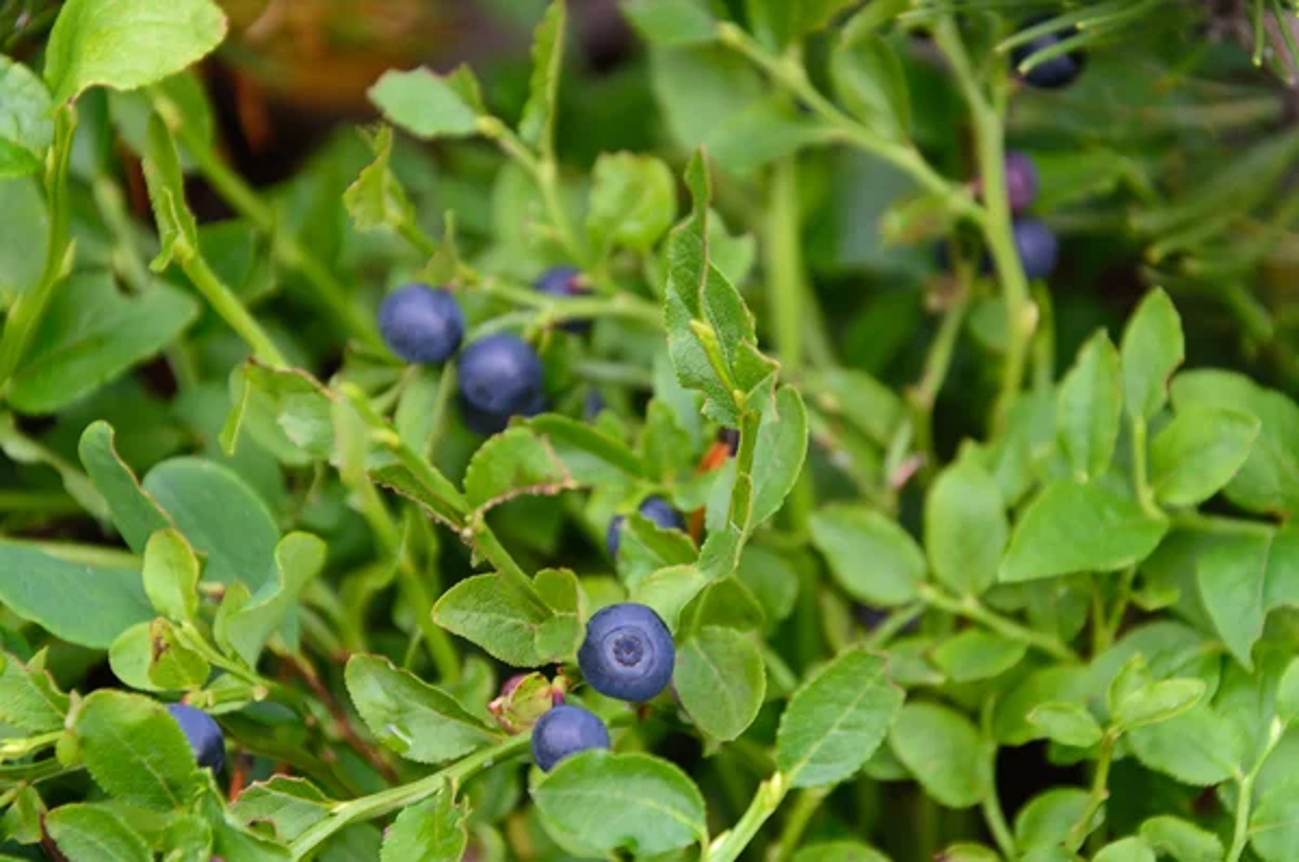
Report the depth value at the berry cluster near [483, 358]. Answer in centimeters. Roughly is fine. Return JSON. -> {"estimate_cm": 21}
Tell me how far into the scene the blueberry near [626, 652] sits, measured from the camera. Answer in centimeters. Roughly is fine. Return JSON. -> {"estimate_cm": 18}
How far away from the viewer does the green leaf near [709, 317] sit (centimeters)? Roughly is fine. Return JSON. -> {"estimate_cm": 17}
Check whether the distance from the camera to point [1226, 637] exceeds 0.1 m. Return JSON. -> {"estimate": true}
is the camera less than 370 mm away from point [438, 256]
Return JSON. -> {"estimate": true}
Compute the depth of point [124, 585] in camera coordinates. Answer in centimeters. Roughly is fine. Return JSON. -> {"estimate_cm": 20}
